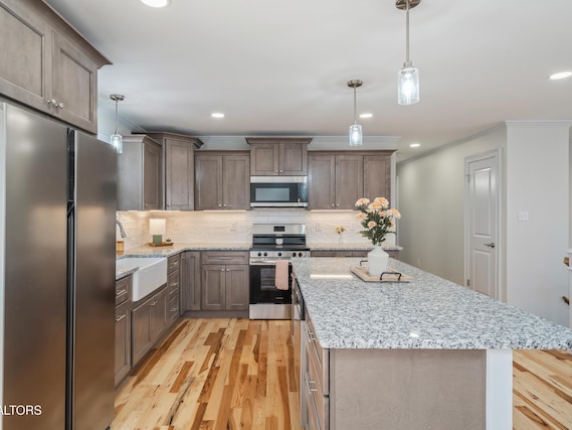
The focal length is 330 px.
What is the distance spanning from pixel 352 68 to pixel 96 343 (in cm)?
250

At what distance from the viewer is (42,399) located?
54.1 inches

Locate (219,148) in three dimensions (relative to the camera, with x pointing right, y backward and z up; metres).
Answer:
(-0.98, -4.88, 0.98)

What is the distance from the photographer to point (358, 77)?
8.86 ft

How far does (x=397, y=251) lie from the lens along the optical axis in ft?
14.7

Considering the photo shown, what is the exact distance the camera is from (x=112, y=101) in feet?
10.5

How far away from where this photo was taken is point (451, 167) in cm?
551

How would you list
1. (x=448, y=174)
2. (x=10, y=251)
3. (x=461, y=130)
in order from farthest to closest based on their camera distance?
1. (x=448, y=174)
2. (x=461, y=130)
3. (x=10, y=251)

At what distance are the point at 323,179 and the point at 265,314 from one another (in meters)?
1.97

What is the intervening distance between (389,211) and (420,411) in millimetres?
1316

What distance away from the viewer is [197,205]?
179 inches

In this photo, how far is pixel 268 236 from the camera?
4.78 m

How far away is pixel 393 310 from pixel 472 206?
4052mm

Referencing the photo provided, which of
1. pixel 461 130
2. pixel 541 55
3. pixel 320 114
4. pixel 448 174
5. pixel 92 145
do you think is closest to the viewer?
pixel 92 145

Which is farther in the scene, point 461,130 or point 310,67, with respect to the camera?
point 461,130

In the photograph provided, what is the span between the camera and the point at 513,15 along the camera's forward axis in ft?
6.22

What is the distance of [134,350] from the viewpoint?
2.66 metres

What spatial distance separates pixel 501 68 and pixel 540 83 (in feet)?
2.00

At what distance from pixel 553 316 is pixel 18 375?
5.22m

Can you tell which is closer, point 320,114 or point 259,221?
point 320,114

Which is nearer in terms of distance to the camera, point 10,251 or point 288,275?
point 10,251

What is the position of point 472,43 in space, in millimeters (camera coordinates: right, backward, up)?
(1200, -2191, 1099)

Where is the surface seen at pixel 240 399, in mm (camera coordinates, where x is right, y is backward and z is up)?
(-329, -2393, -1330)
